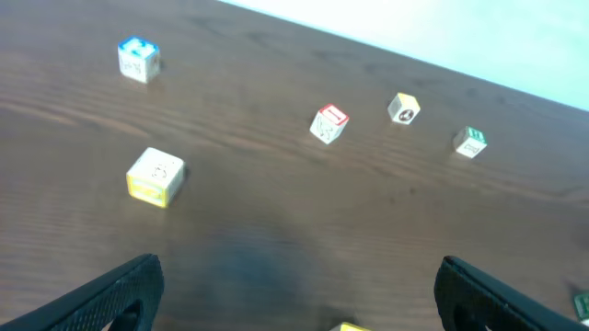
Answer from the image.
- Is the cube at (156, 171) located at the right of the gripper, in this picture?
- No
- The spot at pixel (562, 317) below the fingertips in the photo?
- Yes
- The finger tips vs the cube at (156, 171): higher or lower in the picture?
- Lower
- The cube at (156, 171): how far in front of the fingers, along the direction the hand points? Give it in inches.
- Approximately 5.1 in
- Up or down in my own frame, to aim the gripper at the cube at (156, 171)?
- Down
